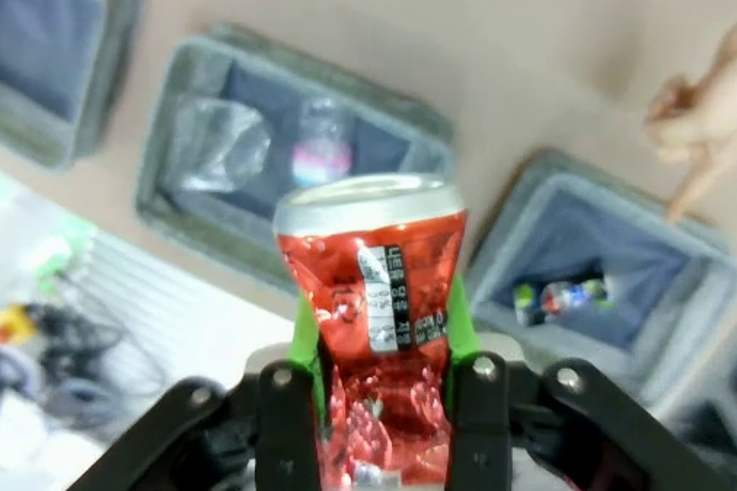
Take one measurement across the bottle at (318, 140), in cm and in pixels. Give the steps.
True size ≈ 5.4 cm
Endpoints: (297, 140), (351, 142)
Apparent size = sqrt((351 - 297)^2 + (142 - 140)^2) = 54 px
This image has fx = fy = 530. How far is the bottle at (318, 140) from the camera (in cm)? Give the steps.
Distance from the camera = focal length * true size / apparent size = 530 * 5.4 / 54 = 53.0 cm
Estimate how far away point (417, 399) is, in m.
0.118
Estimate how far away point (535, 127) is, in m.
0.537
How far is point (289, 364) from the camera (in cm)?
10.6
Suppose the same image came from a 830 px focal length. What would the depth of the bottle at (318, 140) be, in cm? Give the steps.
Distance from the camera = focal length * true size / apparent size = 830 * 5.4 / 54 = 83.0 cm
